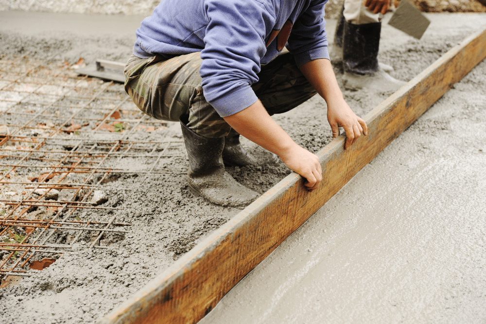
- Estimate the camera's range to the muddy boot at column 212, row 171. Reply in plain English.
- Estimated at 1.73m.
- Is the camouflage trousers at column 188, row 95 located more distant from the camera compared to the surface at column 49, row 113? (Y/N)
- N
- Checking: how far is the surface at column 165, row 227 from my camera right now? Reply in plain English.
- About 1.61m from the camera.
